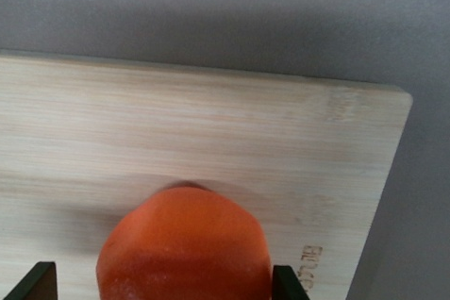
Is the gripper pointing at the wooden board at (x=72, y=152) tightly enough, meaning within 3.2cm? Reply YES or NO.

NO

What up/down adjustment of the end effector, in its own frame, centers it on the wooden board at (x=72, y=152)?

up 59mm

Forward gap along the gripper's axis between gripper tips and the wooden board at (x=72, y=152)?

11mm

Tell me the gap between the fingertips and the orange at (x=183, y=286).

35mm

